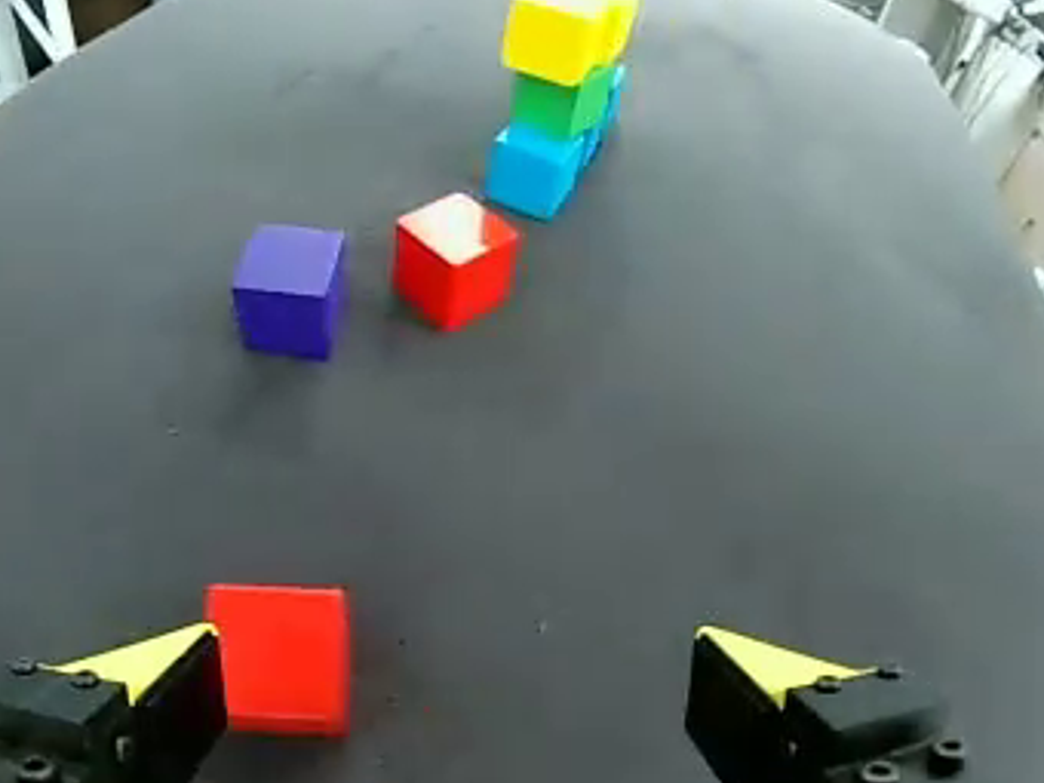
To tow the yellow cube at <557, 19> farther from the purple cube at <290, 265>, which way should the robot drag it, left or right?
=> right
Which way, right or left in the camera's view, would the yellow cube at <557, 19> move if kicked on the side turned toward the purple cube at <290, 265>?
=> right
